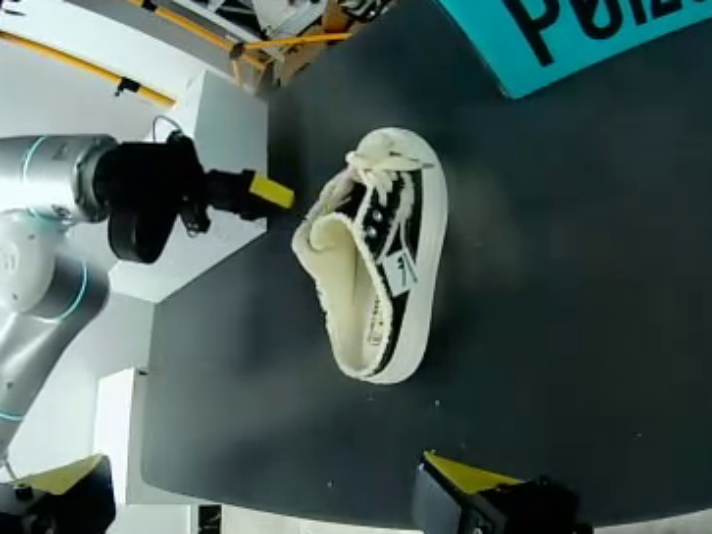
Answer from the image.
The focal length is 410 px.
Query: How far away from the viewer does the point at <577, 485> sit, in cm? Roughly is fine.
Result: 24 cm.
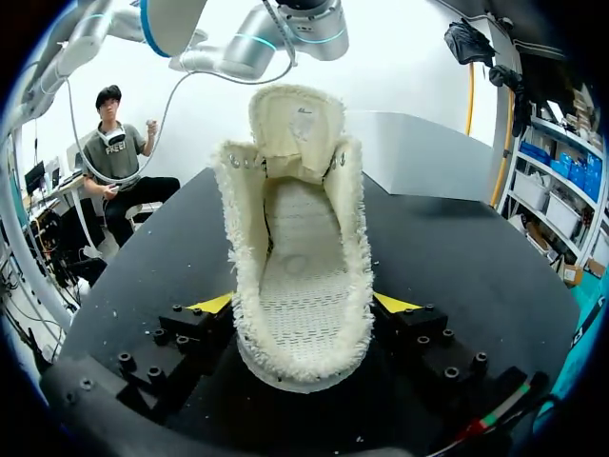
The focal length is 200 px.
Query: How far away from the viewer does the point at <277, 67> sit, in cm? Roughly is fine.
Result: 106 cm.
